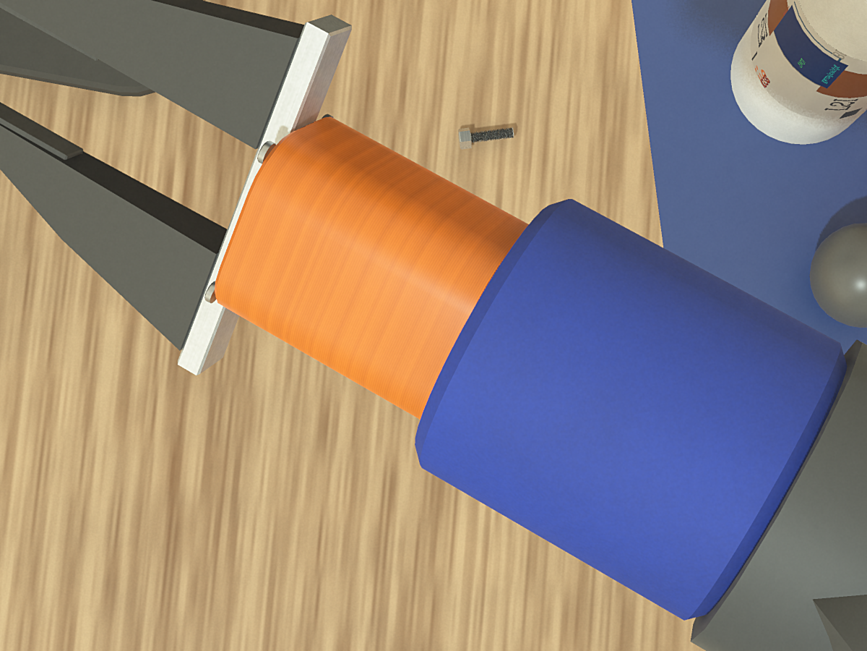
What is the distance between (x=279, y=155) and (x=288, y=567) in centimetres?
34.7

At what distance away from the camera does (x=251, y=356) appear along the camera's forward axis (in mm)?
634

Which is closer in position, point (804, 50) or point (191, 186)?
point (804, 50)

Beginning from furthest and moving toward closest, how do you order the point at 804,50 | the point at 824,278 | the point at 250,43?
the point at 824,278 → the point at 804,50 → the point at 250,43

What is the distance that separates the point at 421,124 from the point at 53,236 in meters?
0.16

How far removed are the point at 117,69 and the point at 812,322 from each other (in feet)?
1.29

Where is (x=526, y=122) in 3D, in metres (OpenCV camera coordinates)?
(0.040, -0.087, 0.648)

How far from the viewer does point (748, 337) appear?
0.29 meters

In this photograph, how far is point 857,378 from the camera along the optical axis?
28.2 cm

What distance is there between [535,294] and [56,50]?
0.41m

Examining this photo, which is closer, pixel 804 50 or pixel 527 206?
pixel 804 50

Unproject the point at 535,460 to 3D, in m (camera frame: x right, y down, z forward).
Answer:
(0.019, 0.026, 0.287)

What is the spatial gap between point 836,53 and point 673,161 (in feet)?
0.39

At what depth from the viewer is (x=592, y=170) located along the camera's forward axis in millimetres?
645

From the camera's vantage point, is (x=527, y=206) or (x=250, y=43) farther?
(x=527, y=206)

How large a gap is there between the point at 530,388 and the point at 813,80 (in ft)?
1.08

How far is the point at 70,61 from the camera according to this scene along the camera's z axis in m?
0.64

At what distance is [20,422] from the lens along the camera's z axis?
630 mm

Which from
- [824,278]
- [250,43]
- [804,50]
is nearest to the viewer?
[250,43]

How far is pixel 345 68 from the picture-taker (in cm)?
65.1

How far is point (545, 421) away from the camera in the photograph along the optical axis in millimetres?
284

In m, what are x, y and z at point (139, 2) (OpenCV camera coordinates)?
(-0.061, -0.067, 0.316)

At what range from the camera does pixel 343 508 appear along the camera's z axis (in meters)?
0.63
